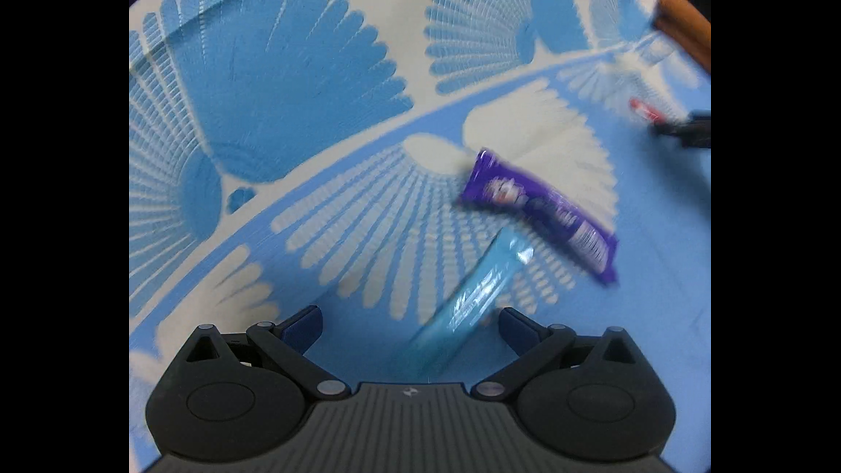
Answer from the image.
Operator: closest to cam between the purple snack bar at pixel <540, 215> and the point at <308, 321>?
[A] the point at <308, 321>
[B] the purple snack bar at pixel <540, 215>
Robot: A
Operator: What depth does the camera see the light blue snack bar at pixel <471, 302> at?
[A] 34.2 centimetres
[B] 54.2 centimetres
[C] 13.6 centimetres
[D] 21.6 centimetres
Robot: C
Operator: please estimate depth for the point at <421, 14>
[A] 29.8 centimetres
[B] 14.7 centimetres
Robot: B
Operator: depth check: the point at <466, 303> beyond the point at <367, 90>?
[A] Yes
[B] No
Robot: B
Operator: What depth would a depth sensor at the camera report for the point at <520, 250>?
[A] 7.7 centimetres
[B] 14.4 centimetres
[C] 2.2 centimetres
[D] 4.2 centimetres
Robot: B
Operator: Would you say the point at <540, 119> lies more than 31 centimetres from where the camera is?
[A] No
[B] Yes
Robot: A
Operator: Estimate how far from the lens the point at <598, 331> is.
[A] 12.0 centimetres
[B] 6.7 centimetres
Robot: A
